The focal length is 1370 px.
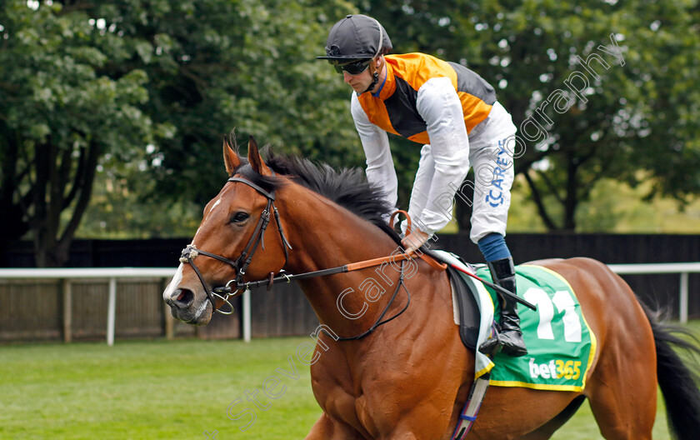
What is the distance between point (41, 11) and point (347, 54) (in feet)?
41.5

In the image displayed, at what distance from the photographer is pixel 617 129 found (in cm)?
3083

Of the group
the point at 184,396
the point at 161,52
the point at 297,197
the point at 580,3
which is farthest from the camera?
the point at 580,3

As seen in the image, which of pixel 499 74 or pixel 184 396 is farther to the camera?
pixel 499 74

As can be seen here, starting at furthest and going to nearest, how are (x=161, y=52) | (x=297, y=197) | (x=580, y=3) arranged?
(x=580, y=3) > (x=161, y=52) > (x=297, y=197)

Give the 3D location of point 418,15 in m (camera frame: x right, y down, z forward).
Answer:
(1.33, -3.95, 26.50)

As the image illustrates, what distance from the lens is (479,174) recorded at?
6.70 metres

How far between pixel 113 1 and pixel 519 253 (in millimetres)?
11925

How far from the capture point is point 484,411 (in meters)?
6.35

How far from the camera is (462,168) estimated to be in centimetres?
606

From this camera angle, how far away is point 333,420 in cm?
598

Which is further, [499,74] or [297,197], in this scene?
[499,74]

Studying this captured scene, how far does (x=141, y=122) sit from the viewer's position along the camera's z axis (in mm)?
18656

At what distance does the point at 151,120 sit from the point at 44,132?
2923mm

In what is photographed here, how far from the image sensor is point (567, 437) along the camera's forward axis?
10922mm

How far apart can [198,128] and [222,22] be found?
187 cm

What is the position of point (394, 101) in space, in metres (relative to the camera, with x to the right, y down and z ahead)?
(0.21, -0.55, 6.36)

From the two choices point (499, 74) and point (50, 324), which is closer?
point (50, 324)

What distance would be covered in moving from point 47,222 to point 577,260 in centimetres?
1735

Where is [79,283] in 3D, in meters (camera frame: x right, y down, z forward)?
(-4.39, 1.03, 22.27)

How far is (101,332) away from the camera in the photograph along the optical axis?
22266 mm

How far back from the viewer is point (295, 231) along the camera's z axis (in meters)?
5.61

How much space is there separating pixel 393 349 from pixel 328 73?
1638 cm
